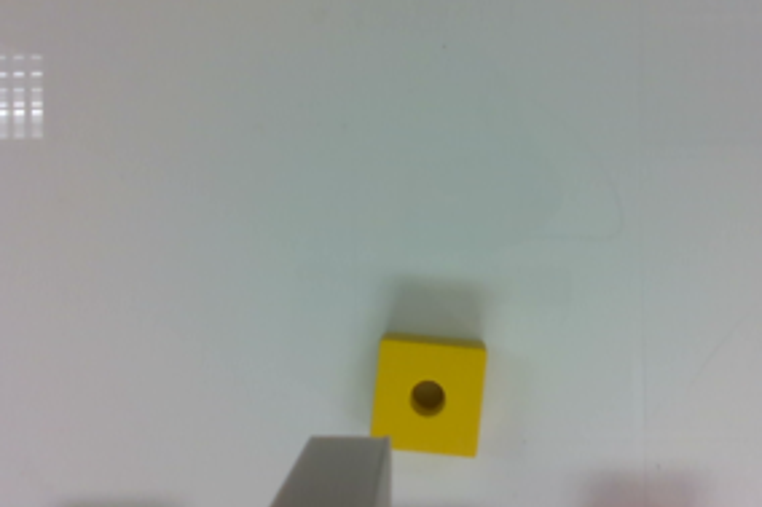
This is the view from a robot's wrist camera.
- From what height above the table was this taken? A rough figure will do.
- 395 millimetres
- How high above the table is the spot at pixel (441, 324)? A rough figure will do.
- 0 millimetres
